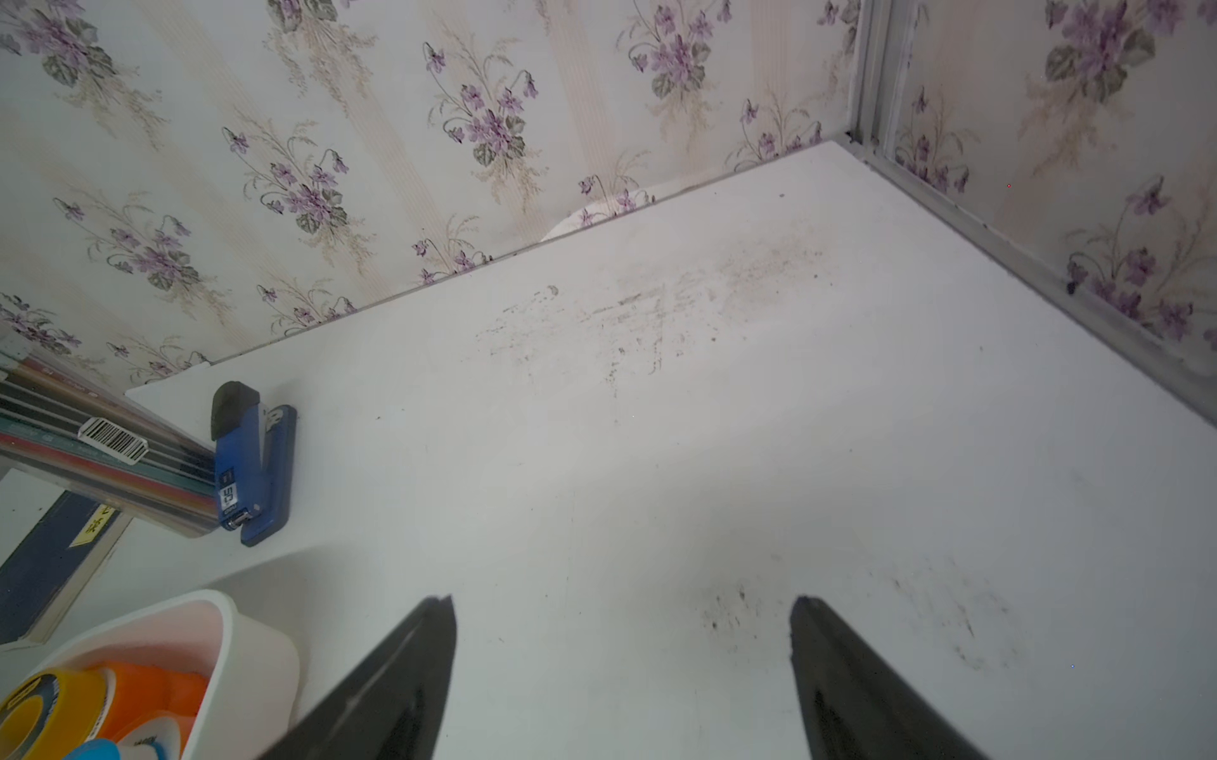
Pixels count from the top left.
Can u tell how long the blue stapler is
[1] 0.075 metres
[2] 0.041 metres
[3] 0.022 metres
[4] 0.141 metres
4
What's the camera's distance to the blue stapler?
[1] 0.657 metres
[2] 0.387 metres
2
